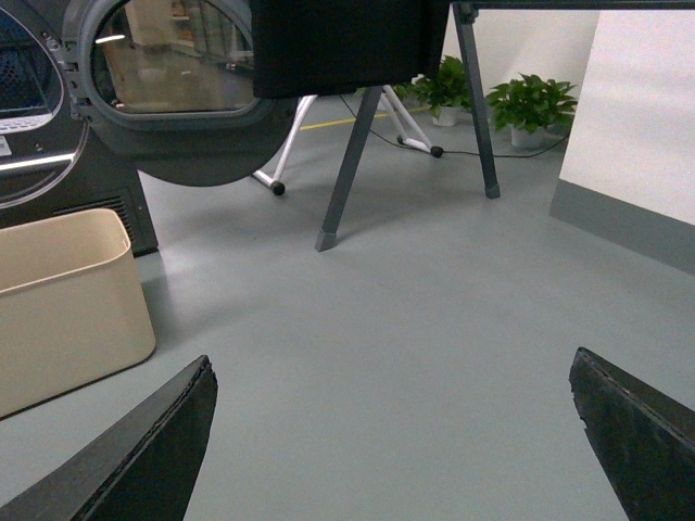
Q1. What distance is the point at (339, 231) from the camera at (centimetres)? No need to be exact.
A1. Approximately 132 cm

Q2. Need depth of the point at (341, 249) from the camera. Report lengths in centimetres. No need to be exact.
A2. Approximately 122 cm

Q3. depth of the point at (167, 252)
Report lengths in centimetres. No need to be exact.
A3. Approximately 120 cm

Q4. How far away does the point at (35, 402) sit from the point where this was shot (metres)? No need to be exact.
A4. Approximately 0.76 m

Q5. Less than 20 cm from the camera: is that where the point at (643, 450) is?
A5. Yes

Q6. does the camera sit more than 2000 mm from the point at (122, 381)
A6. No

